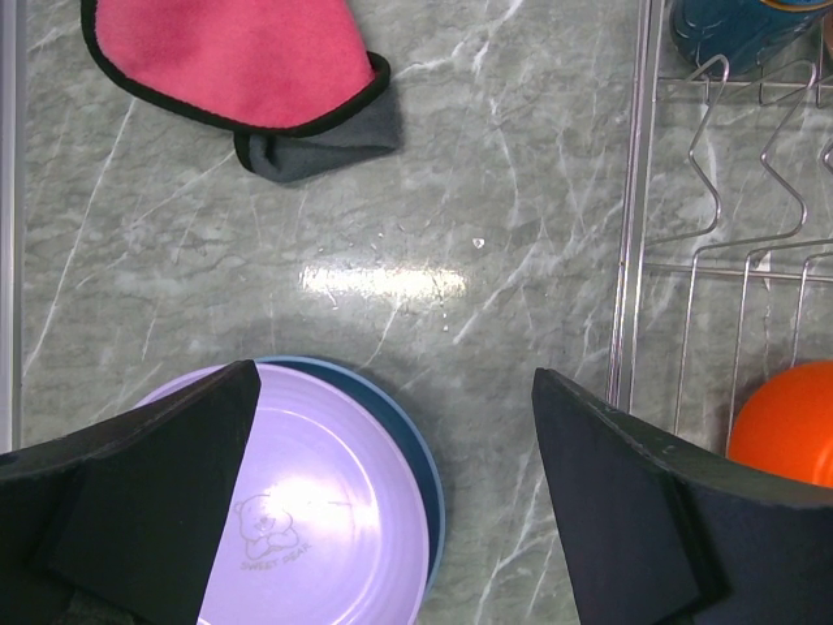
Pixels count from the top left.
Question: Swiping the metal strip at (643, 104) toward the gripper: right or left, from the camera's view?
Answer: left

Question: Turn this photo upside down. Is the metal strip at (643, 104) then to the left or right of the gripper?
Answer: left

